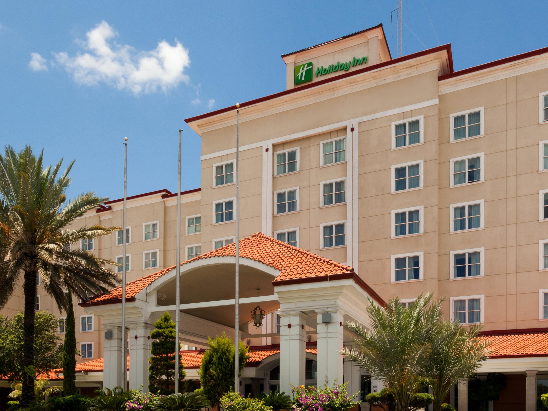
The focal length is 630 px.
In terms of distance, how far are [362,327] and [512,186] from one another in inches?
706

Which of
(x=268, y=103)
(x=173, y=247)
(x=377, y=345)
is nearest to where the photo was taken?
(x=377, y=345)

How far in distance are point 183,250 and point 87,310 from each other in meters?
24.1

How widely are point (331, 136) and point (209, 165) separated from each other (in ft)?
31.9

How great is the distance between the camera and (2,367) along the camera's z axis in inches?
1761

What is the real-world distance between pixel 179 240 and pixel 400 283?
1786 centimetres

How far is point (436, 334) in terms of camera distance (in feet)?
75.8

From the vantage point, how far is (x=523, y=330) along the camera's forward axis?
35749mm

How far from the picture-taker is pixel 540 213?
36.6 m

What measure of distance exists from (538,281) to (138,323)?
22.3 meters

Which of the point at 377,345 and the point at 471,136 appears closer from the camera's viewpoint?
the point at 377,345

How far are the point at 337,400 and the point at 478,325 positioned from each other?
959cm

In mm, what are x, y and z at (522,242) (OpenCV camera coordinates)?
(14123, 2095, 36816)

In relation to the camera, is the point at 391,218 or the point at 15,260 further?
the point at 391,218

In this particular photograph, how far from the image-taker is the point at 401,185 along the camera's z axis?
40.1 m

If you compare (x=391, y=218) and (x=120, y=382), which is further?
(x=391, y=218)

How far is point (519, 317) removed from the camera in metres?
36.2

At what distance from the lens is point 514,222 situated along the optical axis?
37.2 m

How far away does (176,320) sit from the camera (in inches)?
994

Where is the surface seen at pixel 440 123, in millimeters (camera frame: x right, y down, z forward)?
(10465, -5180, 40289)

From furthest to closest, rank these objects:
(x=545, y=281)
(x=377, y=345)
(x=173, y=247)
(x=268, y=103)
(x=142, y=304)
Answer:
(x=173, y=247), (x=268, y=103), (x=545, y=281), (x=142, y=304), (x=377, y=345)

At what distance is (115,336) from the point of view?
27.8 metres

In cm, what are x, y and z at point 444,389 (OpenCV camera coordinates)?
(625, 678, 2365)
